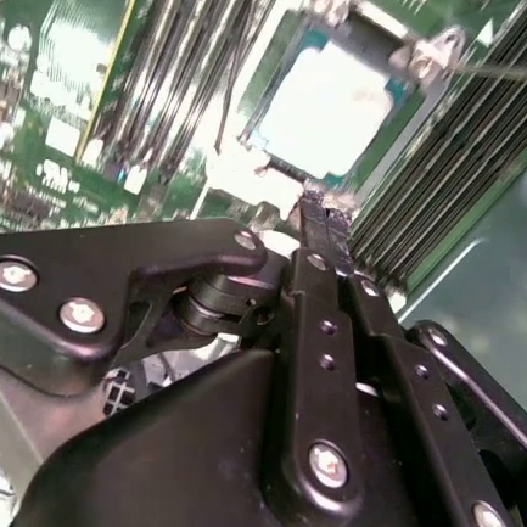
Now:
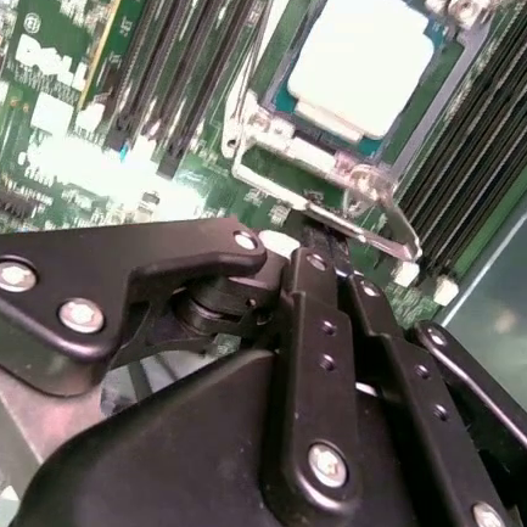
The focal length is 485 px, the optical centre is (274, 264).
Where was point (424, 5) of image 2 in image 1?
[387, 62]
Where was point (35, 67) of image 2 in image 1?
[47, 99]
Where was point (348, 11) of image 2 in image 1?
[316, 68]
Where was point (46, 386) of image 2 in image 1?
on the gripper
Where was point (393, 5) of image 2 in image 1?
[355, 67]
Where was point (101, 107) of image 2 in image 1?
[100, 142]
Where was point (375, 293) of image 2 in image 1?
on the gripper
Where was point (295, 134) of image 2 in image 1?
[269, 165]
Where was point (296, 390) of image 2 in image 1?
on the gripper
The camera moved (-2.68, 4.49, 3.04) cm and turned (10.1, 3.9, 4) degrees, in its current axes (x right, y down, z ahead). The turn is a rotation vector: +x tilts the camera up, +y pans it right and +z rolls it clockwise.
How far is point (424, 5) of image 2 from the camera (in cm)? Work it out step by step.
Match in image 1: (387, 62)
Lens distortion: small
Without the rotation = (387, 62) rotated by (-10.1, -3.9, -4) degrees = (337, 152)
Parallax in y = 152 - 5 = 147 px
Pixels from centre = 152 - 264 = -112 px
Depth = (focal length · move down - pixels from centre · move ahead) / parallax = (485 · 4.49 - (-112) · 3.04) / 147 = (2177.65 - (-340.48)) / 147 = 2518.13 / 147 = 17.1 cm
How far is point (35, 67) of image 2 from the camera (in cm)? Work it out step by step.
Match in image 1: (47, 99)
Lens distortion: small
Without the rotation = (47, 99) rotated by (-10.1, -3.9, -4) degrees = (8, 203)
Parallax in y = 203 - 67 = 136 px
Pixels from centre = 203 - 264 = -61 px
Depth = (focal length · move down - pixels from centre · move ahead) / parallax = (485 · 4.49 - (-61) · 3.04) / 136 = (2177.65 - (-185.44)) / 136 = 2363.09 / 136 = 17.4 cm
